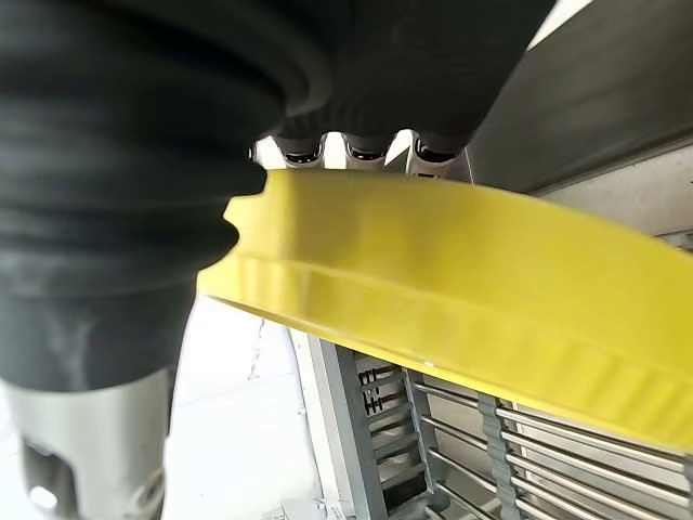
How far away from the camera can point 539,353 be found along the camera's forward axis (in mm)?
88

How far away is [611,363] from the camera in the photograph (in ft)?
0.277

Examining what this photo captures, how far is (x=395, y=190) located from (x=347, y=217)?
0.053ft

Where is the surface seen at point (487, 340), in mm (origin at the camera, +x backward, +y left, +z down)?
(-90, -41, 17)

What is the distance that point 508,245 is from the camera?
0.294ft

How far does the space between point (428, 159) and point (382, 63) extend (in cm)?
5.8

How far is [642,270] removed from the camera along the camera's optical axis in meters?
0.085

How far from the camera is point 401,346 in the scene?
0.319 ft

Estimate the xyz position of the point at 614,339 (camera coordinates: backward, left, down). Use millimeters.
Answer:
(-84, -69, 15)

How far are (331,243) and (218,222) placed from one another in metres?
0.044

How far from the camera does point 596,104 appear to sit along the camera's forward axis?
0.421ft

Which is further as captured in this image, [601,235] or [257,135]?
[601,235]

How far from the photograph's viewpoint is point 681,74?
10.3 cm

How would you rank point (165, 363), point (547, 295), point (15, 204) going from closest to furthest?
point (15, 204)
point (165, 363)
point (547, 295)

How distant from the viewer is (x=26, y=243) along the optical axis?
1.86 inches

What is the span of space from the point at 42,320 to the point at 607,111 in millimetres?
178

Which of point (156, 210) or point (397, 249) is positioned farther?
point (397, 249)

